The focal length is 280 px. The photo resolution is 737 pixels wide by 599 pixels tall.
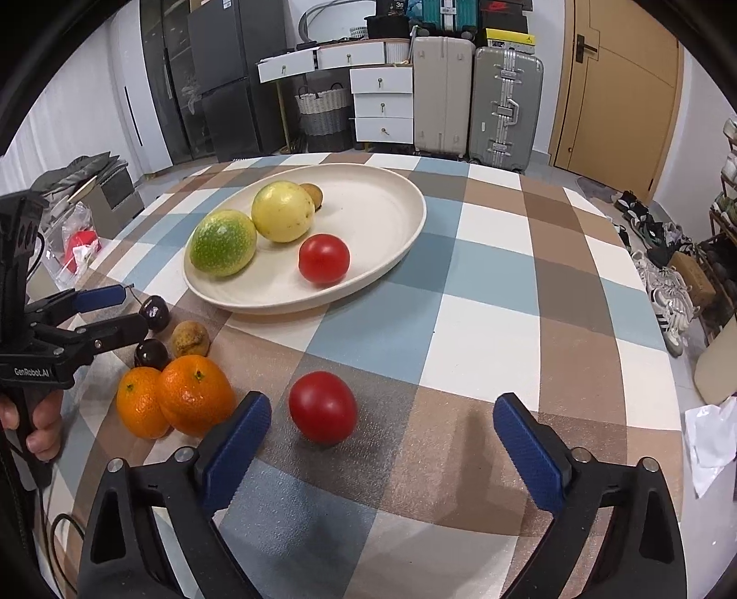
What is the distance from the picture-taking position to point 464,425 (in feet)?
0.428

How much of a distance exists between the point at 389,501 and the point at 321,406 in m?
0.057

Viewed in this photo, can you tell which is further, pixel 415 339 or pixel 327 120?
pixel 327 120

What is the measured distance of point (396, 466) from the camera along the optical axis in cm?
12.0

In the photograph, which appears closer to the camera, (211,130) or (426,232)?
(426,232)

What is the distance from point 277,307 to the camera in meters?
0.159

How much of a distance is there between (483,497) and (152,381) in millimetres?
190

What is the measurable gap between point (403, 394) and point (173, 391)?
0.122m

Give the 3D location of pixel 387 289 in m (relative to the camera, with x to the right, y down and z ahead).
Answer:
(0.013, -0.007, 0.199)

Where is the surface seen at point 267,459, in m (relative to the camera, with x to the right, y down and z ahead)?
(-0.055, 0.083, 0.125)

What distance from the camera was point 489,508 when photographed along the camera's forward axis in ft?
0.324

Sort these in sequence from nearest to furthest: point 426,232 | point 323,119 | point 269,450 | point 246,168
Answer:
point 269,450 → point 426,232 → point 246,168 → point 323,119

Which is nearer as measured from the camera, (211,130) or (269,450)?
(269,450)

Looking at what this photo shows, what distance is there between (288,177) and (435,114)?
5.017ft

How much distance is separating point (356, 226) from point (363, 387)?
149mm

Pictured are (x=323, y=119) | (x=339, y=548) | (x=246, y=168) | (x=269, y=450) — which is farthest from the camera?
(x=323, y=119)

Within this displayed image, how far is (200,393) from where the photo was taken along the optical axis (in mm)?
116

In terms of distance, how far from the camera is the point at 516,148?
130.6 centimetres

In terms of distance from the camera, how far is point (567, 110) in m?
1.392

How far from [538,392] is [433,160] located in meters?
0.337

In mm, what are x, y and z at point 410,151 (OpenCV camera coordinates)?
(271, -999, 1695)

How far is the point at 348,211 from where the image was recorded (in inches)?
10.44

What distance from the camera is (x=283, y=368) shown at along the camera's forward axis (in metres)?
0.162
